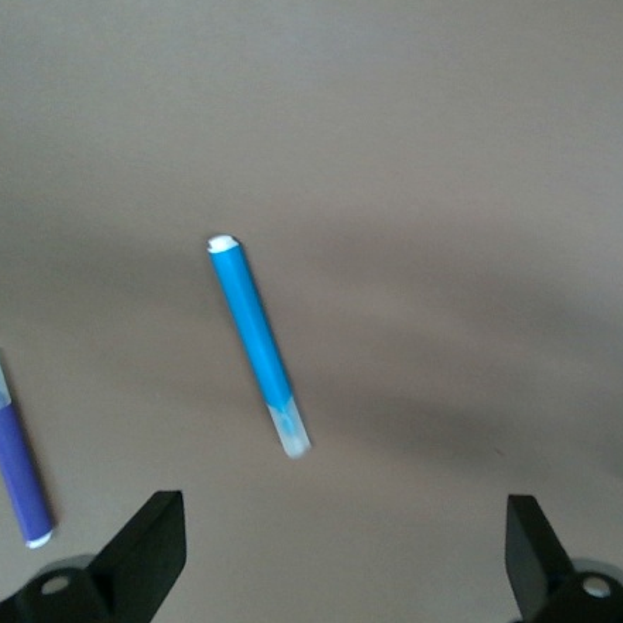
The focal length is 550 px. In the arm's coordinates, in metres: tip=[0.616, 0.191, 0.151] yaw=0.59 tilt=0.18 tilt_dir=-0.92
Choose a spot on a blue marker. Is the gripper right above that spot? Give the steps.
Blue marker: pixel (225, 253)
Spot straight below the gripper: (362, 337)
Error right in the image ≈ -0.069 m
Error up in the image ≈ 0.051 m
Image right, in the arm's axes = (cos(yaw), sin(yaw)) = (cos(0.59), sin(0.59)) = (0.831, 0.556)
Image up, in the arm's axes = (-sin(yaw), cos(yaw)) = (-0.556, 0.831)
Move = error right · image right + error up · image up = -0.069 · (0.831, 0.556) + 0.051 · (-0.556, 0.831) = (-0.086, 0.004) m
Goal = tip + move = (0.616, 0.191) + (-0.086, 0.004) = (0.530, 0.195) m
Length of the move = √((-0.086)² + 0.004²) = 0.086 m
Lined up (within 0.02 m)? 0.086 ≥ 0.02, so no
